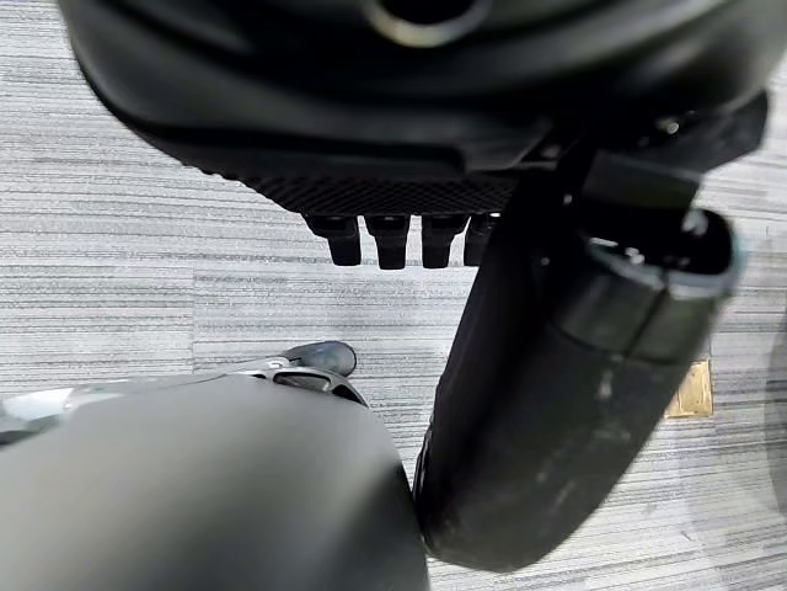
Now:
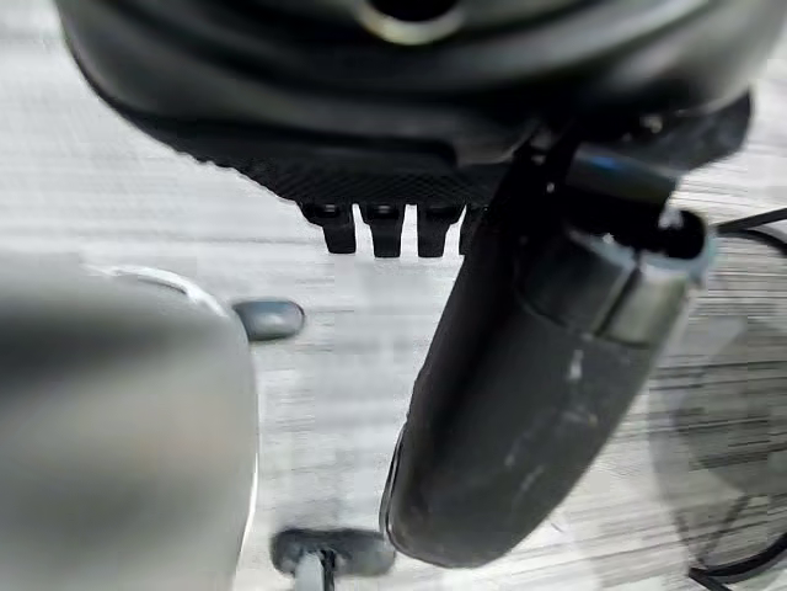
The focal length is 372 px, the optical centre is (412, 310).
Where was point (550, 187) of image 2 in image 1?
on the gripper
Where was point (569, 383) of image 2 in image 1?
on the gripper
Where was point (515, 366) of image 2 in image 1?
on the gripper
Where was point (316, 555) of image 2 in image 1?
hidden
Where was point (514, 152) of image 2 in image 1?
on the gripper
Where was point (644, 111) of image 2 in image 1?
on the gripper
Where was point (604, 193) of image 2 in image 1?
on the gripper
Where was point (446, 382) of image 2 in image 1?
on the gripper
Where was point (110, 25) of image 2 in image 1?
on the gripper
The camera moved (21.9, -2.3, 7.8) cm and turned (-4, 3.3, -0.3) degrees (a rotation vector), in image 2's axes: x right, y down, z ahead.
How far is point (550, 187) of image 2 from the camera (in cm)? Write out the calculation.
Match in image 1: it moves with the camera, so can't triangulate
Depth by eye ≈ 5.5 cm
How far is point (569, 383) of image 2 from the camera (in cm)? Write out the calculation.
Match in image 1: it moves with the camera, so can't triangulate
Depth by eye ≈ 5.9 cm
